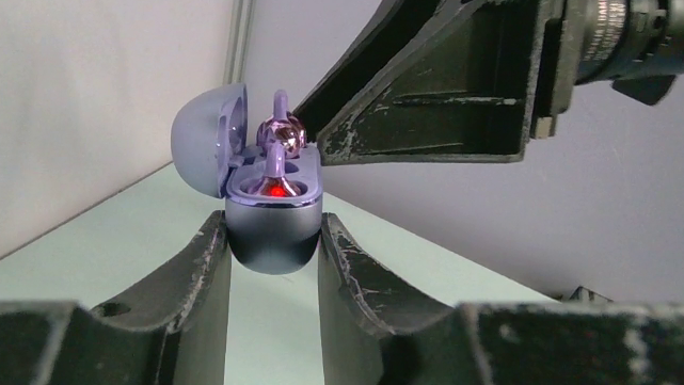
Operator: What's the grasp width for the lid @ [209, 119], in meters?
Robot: approximately 0.02 m
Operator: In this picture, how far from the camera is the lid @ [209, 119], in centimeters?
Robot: approximately 12 cm
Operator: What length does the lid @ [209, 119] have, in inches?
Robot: approximately 1 in
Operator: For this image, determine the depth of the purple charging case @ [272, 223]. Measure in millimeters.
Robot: approximately 120 mm
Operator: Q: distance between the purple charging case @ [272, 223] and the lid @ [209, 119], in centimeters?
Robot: approximately 3 cm
